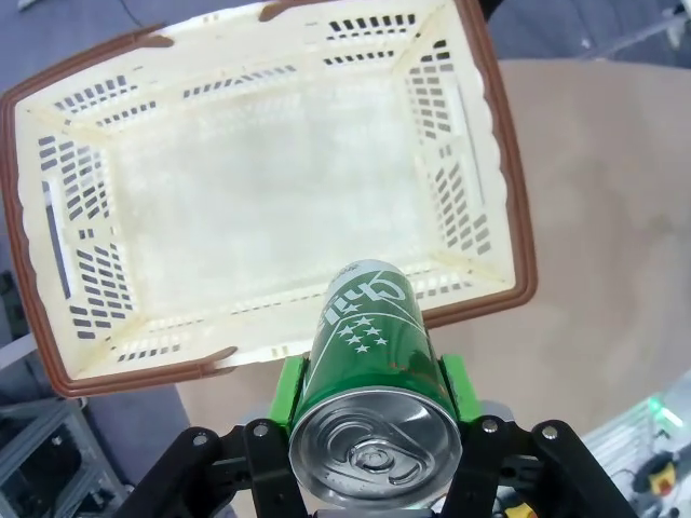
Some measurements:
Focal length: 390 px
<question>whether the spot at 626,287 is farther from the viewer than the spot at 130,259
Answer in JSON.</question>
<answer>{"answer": true}</answer>
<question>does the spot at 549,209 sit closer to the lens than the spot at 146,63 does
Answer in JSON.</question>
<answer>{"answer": false}</answer>
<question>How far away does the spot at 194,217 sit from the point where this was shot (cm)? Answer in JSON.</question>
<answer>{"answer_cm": 42.6}</answer>
